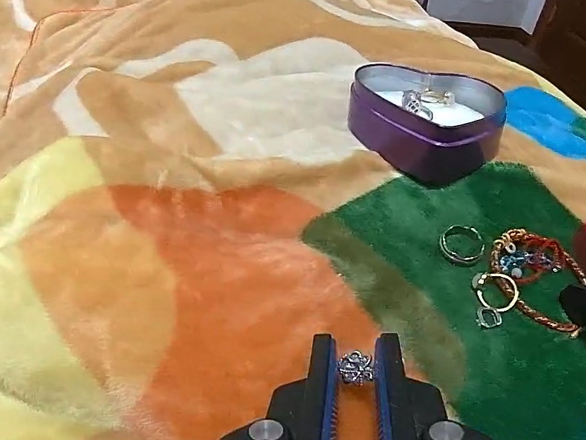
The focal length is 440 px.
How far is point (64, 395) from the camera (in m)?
0.11
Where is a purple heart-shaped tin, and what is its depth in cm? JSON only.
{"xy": [426, 128], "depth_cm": 21.8}
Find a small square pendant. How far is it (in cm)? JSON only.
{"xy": [489, 318], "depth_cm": 17.9}
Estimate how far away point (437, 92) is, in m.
0.28
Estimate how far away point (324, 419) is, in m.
0.09
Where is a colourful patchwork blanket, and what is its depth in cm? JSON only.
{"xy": [90, 180], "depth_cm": 16.1}
